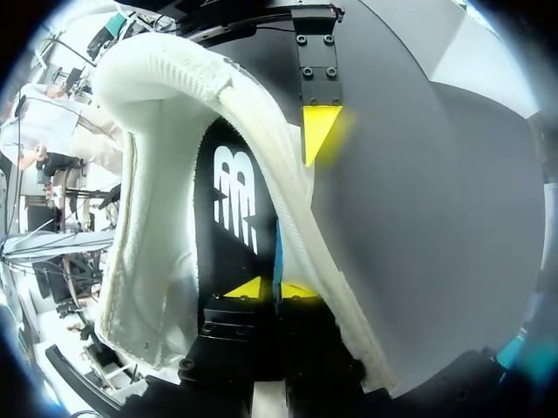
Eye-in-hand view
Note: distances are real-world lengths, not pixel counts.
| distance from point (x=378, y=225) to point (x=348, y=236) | 0.023 metres |
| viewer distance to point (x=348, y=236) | 0.114 metres |
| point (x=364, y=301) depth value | 0.110 metres |
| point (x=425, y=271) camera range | 0.096 metres |
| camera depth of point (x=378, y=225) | 0.108 metres |
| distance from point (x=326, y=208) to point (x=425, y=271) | 0.093 metres |
